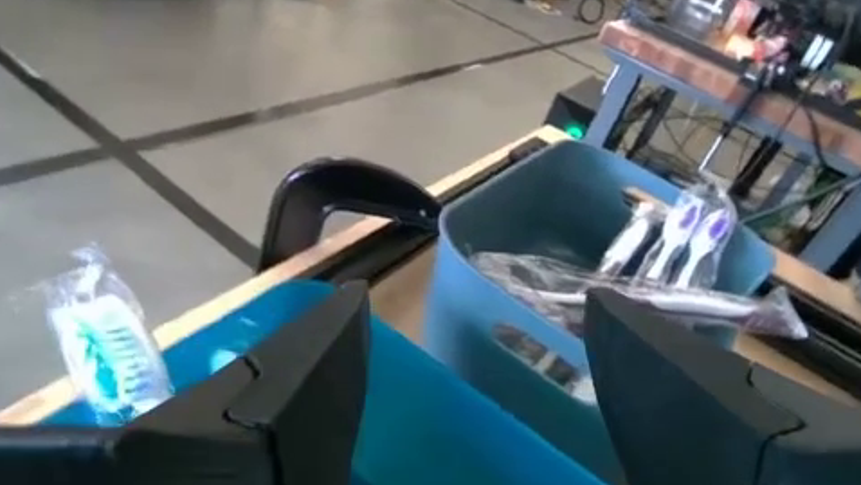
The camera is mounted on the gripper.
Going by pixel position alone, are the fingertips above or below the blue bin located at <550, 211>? below
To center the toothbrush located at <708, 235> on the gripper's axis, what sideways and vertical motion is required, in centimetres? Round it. 15 cm to the right and 7 cm down
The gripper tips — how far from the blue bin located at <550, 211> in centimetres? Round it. 28 cm
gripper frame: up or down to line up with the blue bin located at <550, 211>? down
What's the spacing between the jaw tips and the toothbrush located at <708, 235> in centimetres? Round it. 27 cm
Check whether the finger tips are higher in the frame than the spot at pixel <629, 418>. yes
